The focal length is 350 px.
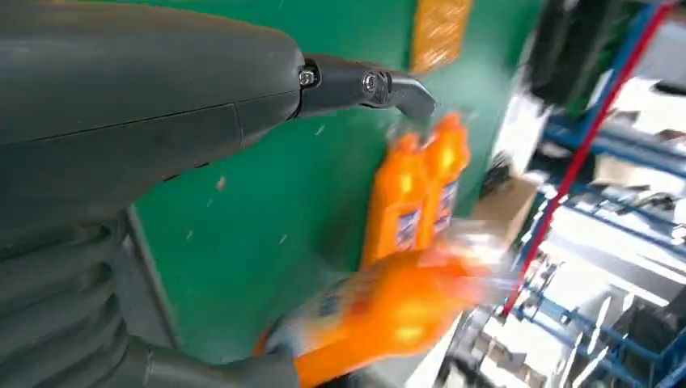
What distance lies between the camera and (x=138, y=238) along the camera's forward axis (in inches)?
10.59

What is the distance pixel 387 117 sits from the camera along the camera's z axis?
18.08 inches

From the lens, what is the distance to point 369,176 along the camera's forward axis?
0.491m

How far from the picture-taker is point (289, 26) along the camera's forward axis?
28.8 centimetres

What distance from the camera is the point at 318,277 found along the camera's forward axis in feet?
1.654
